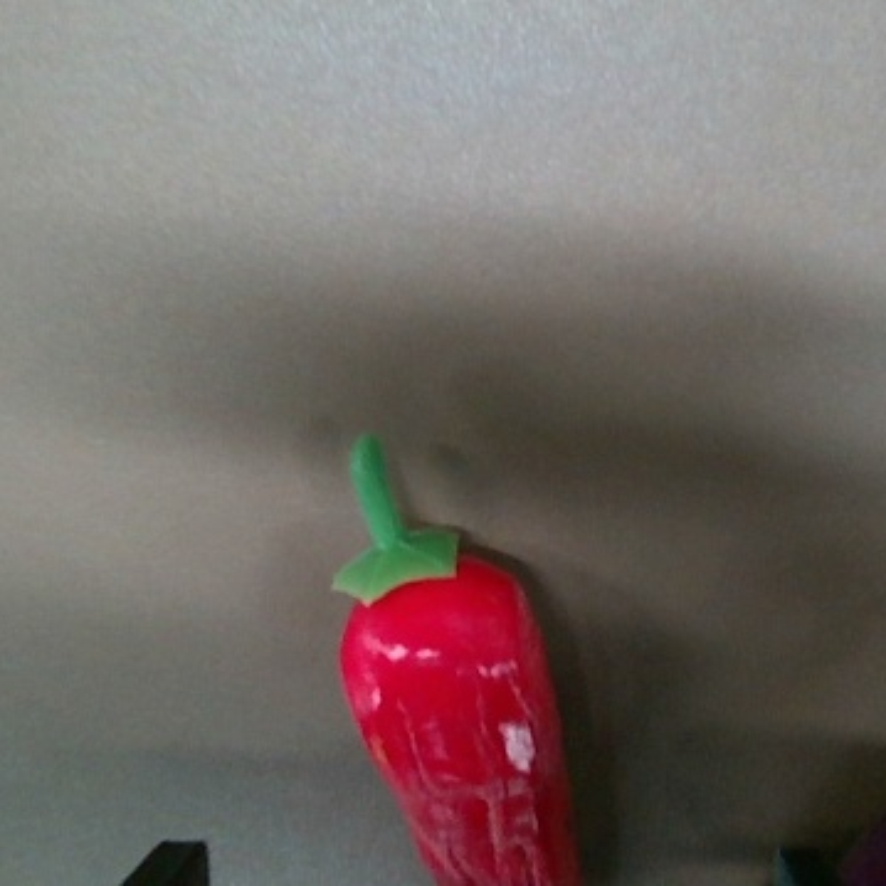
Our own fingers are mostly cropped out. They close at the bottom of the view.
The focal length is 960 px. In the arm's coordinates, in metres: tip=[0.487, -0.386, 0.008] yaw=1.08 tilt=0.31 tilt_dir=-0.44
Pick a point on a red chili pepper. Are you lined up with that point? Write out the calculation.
Red chili pepper: at (472, 815)
Where the gripper would land: (495, 866)
Error right in the image ≈ -0.001 m
Error up in the image ≈ 0.020 m
Image right, in the arm's axes = (cos(yaw), sin(yaw)) = (cos(1.08), sin(1.08)) = (0.471, 0.882)
Image up, in the arm's axes = (-sin(yaw), cos(yaw)) = (-0.882, 0.471)
Move = error right * image right + error up * image up = -0.001 * (0.471, 0.882) + 0.020 * (-0.882, 0.471) = (-0.018, 0.009) m
New position = tip + move = (0.487, -0.386) + (-0.018, 0.009) = (0.469, -0.377) m
Distance to move = sqrt((-0.018)^2 + 0.009^2) = 0.02012 m
Lined up (within 0.02 m)? 0.02012 >= 0.02, so no
